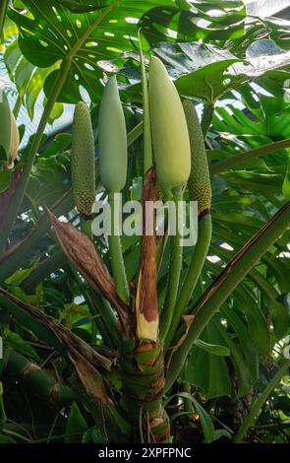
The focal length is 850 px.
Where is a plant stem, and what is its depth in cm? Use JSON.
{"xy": [172, 267], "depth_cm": 167.6}
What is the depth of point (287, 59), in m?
1.734
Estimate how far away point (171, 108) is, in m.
1.601
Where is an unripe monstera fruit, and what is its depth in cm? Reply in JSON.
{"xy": [168, 130], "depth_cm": 159.6}
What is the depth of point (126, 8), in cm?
236.1
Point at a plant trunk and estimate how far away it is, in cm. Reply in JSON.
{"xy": [145, 392], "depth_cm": 160.8}
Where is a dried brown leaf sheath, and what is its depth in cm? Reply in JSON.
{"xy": [147, 271], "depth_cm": 156.1}
